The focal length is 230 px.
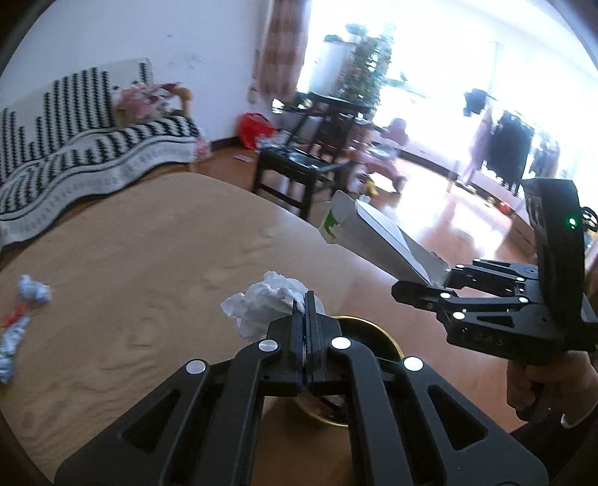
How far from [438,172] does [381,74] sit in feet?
4.850

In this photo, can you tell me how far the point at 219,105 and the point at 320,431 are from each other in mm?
2278

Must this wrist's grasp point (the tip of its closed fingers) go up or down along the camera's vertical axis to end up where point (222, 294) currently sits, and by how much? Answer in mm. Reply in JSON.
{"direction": "down", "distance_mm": 29}

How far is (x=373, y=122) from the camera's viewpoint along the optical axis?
1236mm

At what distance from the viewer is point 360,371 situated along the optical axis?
62 millimetres

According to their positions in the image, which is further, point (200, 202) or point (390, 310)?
point (390, 310)

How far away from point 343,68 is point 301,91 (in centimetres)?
54.6

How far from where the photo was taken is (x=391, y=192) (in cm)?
171.9

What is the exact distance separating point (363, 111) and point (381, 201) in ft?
2.175

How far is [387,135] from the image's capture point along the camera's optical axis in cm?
156.6

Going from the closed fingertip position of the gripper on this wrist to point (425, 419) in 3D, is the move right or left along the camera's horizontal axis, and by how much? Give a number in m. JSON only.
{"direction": "right", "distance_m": 0.033}

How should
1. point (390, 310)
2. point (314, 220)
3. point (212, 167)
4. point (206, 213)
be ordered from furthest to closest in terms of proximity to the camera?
point (212, 167)
point (314, 220)
point (390, 310)
point (206, 213)

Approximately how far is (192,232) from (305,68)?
2498 mm

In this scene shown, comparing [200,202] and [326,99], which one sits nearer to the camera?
[200,202]

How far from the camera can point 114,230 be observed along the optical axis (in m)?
0.312

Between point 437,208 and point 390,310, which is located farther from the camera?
point 437,208

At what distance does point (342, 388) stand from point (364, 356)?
14 mm

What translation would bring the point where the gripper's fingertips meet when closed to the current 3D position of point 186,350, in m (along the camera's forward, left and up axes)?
(0.066, 0.117, -0.077)

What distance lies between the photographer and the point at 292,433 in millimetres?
440

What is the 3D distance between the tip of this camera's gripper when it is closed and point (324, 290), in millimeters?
165

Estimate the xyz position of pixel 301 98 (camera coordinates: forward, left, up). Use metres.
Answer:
(2.205, -0.016, 1.594)

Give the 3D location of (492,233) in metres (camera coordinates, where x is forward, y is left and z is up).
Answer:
(1.559, -1.759, 0.070)

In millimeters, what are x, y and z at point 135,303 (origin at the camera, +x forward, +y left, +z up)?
(222, 202, -76)

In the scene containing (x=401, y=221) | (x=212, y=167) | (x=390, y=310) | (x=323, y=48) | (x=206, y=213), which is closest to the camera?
(x=206, y=213)

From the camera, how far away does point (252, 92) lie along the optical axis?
193.1 cm

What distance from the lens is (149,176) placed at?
82.4 centimetres

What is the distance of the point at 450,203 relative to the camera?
1827 mm
